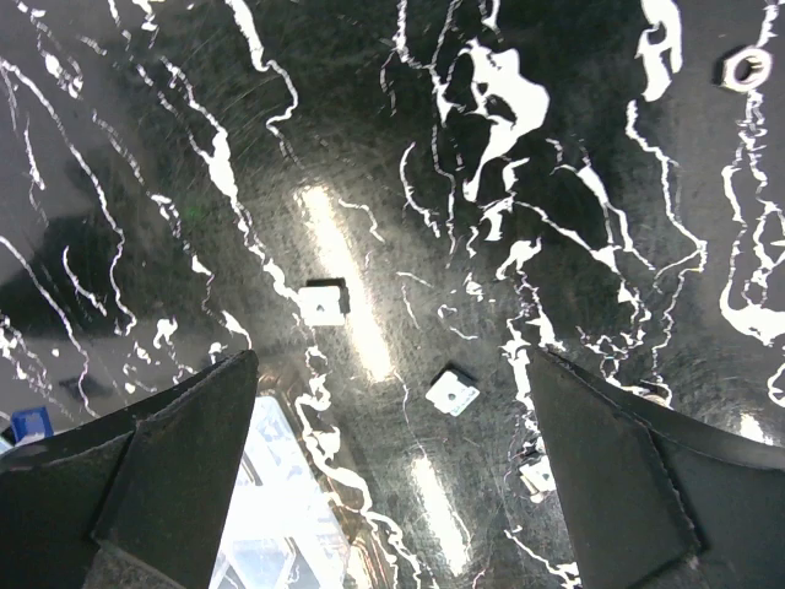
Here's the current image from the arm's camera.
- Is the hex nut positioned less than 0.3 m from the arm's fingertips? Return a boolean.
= true
